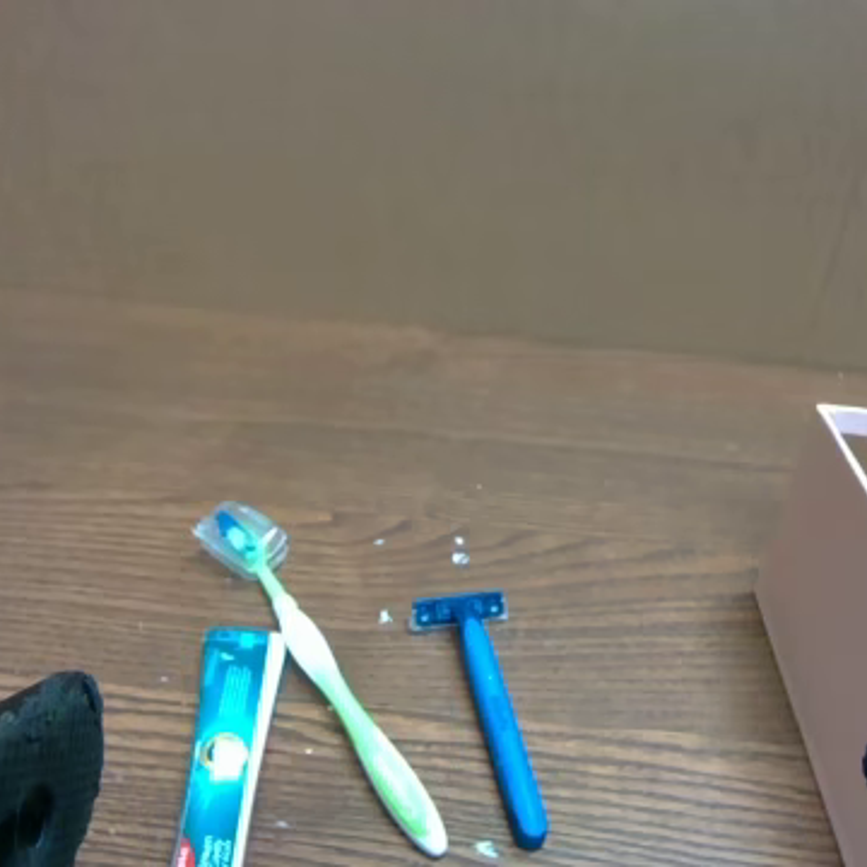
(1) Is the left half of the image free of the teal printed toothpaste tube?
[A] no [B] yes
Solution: [A]
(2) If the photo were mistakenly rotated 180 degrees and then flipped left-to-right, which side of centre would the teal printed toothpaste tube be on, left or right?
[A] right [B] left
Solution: [B]
